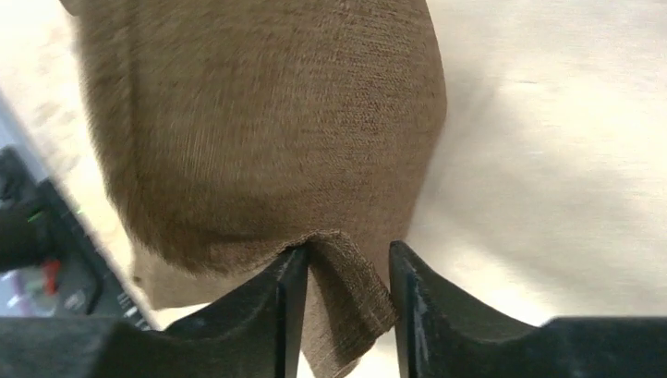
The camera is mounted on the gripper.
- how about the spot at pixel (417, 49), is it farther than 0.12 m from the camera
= Yes
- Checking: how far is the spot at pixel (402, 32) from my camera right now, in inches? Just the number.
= 6
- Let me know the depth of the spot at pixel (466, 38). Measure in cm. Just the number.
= 17
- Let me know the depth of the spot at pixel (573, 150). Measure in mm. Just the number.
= 155
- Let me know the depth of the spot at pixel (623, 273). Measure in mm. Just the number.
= 149
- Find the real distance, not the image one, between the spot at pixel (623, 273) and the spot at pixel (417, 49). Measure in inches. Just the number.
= 5
